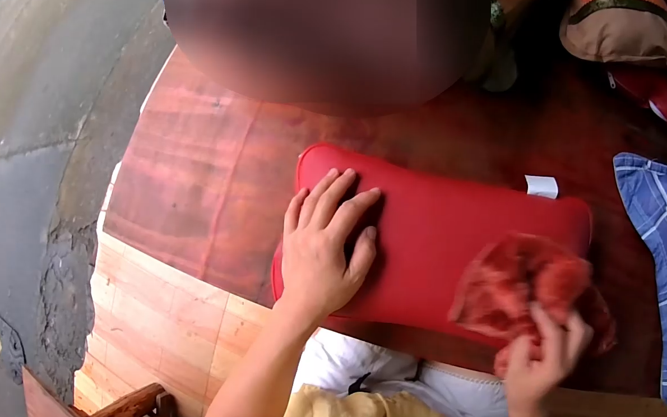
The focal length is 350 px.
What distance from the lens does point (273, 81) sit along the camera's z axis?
51.6 centimetres

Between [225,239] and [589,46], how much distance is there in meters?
0.597

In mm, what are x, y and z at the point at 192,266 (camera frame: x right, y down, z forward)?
(-216, 82, 488)

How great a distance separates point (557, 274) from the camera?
267mm

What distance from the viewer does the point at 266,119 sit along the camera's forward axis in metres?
0.506

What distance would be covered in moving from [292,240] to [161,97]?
406mm

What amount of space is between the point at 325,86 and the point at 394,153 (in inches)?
5.86

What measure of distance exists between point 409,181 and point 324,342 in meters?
0.281

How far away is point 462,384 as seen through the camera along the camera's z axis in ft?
1.390

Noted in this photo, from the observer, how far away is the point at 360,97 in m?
0.481

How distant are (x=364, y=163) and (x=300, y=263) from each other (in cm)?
12.7

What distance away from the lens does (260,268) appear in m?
0.474

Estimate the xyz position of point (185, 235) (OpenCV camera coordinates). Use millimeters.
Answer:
(-230, 38, 495)

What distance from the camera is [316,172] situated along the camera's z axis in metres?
0.383

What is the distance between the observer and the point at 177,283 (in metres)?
0.902

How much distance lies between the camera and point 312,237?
1.057ft

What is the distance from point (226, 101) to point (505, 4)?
0.432 m

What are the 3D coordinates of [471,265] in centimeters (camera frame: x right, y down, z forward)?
(13.3, 5.5, 31.3)
